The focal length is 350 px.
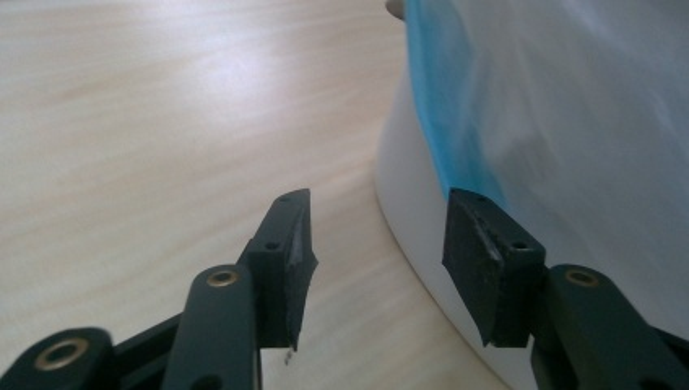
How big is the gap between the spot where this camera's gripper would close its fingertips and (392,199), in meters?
0.07

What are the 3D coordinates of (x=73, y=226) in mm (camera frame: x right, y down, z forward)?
(-121, 14, 157)

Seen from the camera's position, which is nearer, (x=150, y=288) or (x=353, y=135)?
(x=150, y=288)

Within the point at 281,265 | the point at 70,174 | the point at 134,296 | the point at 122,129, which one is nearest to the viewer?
the point at 281,265

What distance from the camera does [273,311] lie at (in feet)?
0.25

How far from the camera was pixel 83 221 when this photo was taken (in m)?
0.16

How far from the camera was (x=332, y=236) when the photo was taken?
179 millimetres

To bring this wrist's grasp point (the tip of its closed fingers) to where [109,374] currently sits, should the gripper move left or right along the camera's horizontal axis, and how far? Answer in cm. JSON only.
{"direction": "left", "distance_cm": 4.7}

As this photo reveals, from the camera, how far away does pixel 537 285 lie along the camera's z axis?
0.238 feet

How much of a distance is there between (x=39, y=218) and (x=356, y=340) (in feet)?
0.49

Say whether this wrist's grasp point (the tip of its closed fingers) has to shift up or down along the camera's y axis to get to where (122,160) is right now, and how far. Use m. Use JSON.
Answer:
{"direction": "up", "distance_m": 0.026}

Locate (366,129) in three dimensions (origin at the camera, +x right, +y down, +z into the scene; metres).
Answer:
(0.014, -0.043, 0.232)

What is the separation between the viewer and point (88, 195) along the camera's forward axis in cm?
16.7

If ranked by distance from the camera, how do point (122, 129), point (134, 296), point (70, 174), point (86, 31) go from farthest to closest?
point (86, 31) > point (122, 129) > point (70, 174) > point (134, 296)

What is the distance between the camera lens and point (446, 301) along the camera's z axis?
163 millimetres

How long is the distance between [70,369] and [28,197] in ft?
0.51

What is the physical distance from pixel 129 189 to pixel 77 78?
0.306ft

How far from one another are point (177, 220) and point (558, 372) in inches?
6.27

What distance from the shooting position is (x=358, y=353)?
0.15 metres

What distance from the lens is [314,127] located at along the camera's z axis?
0.22 m

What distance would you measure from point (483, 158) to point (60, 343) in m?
0.10

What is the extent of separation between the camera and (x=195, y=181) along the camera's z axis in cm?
18.3

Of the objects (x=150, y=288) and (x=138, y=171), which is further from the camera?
(x=138, y=171)

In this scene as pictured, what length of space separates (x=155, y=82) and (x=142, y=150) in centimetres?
5.8

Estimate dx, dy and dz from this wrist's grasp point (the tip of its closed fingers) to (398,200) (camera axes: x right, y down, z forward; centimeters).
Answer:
(1.8, -0.5, 6.5)

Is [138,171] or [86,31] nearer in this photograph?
[138,171]

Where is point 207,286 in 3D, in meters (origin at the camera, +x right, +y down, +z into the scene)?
(-0.026, 0.017, 0.066)
